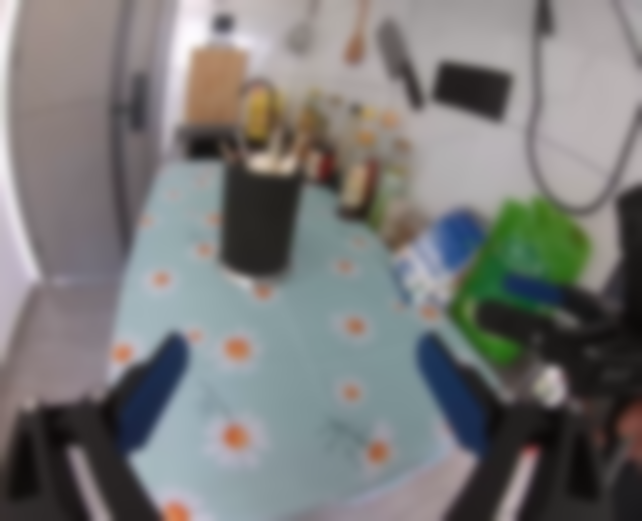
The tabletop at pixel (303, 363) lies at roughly 304 mm from the camera.
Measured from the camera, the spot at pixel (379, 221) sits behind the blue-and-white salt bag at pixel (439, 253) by 128 mm.
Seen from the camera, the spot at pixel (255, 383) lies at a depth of 268 mm.
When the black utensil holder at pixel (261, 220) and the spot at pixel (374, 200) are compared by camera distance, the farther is the spot at pixel (374, 200).
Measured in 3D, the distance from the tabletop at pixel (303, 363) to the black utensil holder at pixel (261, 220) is 178 mm.
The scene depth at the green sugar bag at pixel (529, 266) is 316 mm.
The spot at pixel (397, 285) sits 466 mm from the camera.
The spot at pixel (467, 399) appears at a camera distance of 72 mm.
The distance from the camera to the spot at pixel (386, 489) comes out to 200 mm.
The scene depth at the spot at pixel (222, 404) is 239 mm.
